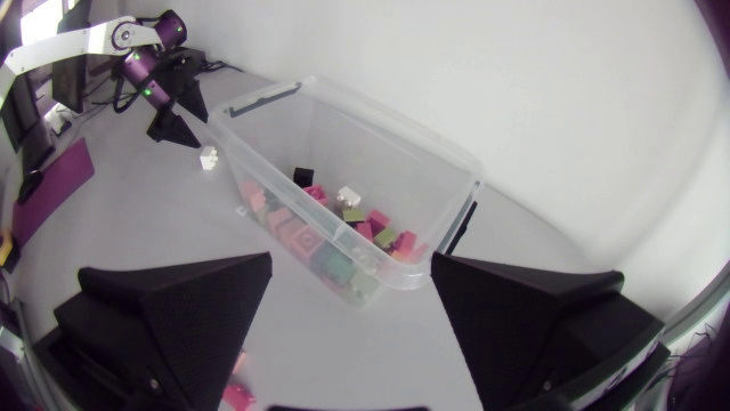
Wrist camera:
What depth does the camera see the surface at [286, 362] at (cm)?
~24.9 centimetres

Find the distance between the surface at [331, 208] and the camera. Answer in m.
~0.420 metres

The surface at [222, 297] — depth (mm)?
~63 millimetres

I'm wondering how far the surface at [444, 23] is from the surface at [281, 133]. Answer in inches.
~14.7 inches

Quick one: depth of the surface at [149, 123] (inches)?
~19.8 inches

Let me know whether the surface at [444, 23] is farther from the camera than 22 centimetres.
yes

